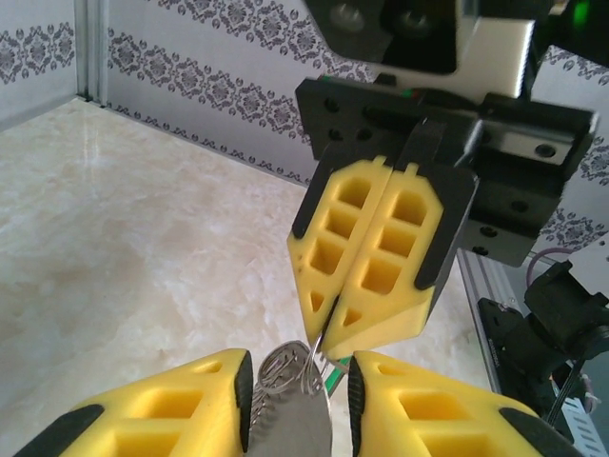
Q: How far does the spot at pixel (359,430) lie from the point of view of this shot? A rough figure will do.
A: About 3in from the camera.
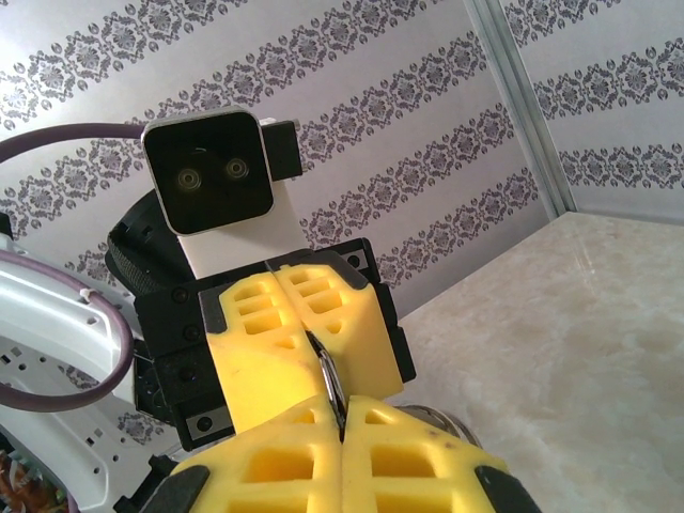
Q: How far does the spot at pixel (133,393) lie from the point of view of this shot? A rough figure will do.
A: About 11in from the camera.
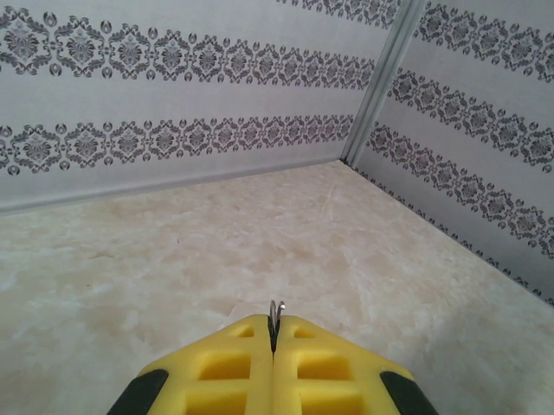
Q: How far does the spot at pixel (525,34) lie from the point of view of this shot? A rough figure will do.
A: About 24in from the camera.
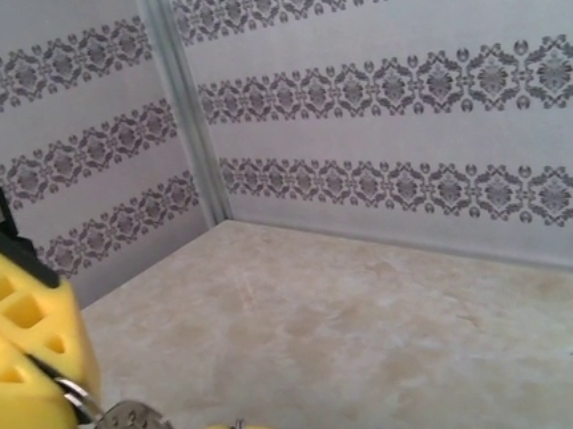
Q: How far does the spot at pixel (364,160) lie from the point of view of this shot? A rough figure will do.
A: About 29in from the camera.
